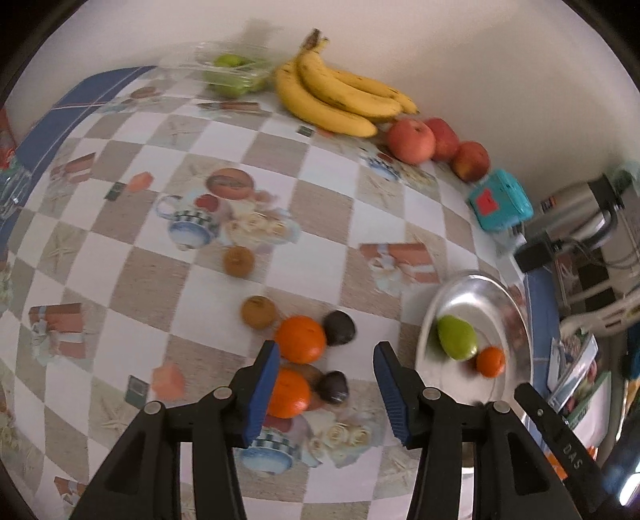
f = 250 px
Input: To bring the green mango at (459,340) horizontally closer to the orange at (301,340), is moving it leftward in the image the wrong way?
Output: No
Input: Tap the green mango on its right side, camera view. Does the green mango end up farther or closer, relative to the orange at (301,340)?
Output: Closer
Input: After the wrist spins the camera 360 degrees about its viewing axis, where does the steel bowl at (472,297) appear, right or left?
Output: Right
